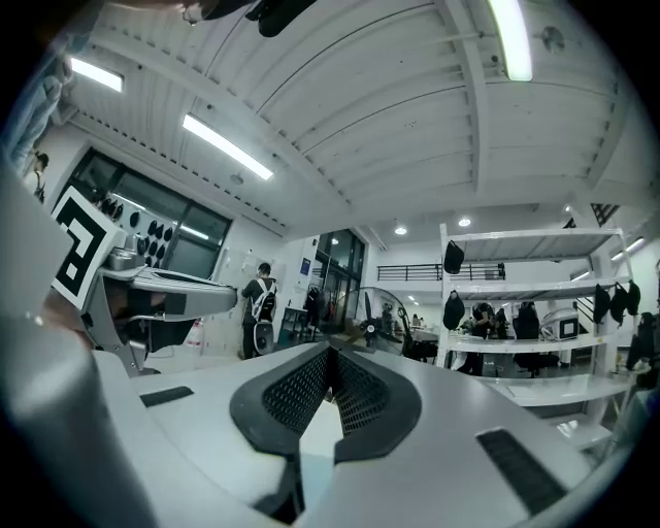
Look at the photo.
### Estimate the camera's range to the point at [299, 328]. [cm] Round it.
386 centimeters from the camera.

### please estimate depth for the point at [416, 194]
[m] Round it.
It's roughly 1.93 meters from the lens.

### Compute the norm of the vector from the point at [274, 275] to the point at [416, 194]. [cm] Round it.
That's roughly 309 centimeters.

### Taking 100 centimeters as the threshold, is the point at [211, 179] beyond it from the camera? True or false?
true

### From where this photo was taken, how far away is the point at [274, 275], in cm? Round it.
Around 335 centimeters.

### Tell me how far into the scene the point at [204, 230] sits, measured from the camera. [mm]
Roughly 2578 millimeters from the viewpoint.

